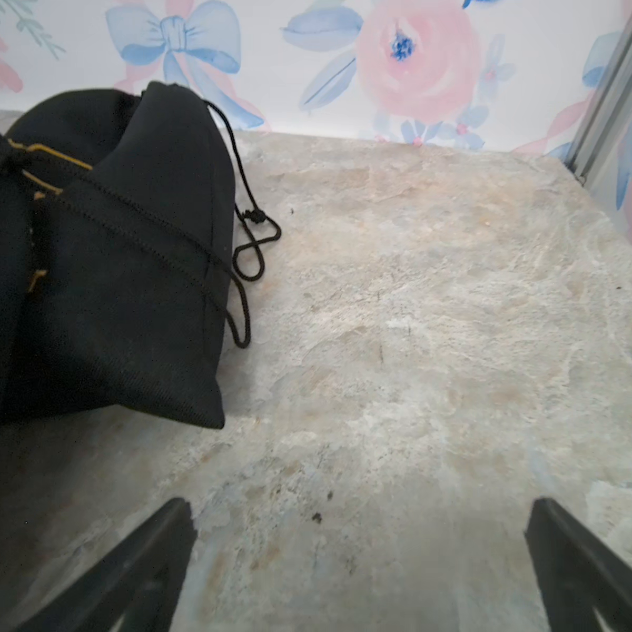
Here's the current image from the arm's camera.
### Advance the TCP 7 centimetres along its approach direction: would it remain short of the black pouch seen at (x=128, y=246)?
yep

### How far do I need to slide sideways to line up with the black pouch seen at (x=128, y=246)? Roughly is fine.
My estimate is 11 centimetres left.

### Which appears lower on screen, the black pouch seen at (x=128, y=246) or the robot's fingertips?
In the photo, the robot's fingertips appear lower than the black pouch seen at (x=128, y=246).

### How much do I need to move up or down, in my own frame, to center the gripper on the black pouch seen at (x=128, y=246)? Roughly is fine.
About 4 centimetres up.

